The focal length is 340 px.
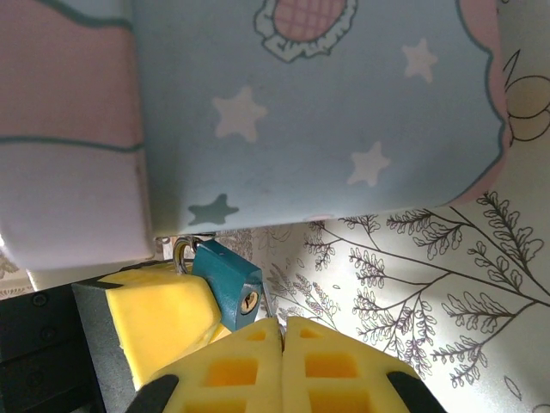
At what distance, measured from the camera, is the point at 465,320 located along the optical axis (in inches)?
3.41

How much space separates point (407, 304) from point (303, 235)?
2.50 inches

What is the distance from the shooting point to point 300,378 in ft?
0.203

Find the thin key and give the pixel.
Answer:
[271, 311]

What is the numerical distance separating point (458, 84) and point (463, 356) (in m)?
0.071

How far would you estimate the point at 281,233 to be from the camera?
181 millimetres

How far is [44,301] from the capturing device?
0.464 ft

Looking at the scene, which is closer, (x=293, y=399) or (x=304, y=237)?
(x=293, y=399)

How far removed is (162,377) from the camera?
6.3 centimetres

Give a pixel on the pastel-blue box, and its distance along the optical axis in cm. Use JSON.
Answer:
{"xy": [326, 112], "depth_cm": 4.9}

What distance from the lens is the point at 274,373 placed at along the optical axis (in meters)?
0.064

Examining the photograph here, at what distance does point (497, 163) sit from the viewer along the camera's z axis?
62 mm

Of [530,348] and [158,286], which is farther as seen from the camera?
[158,286]

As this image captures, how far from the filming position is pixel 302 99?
0.047 meters

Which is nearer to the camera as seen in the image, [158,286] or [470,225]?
[470,225]

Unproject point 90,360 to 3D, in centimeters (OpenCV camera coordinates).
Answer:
(-7.8, 6.4, 13.8)

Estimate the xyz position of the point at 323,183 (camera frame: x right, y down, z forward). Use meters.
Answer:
(0.007, -0.004, 0.053)

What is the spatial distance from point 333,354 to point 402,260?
0.045 meters

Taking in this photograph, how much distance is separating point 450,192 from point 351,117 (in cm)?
2.8
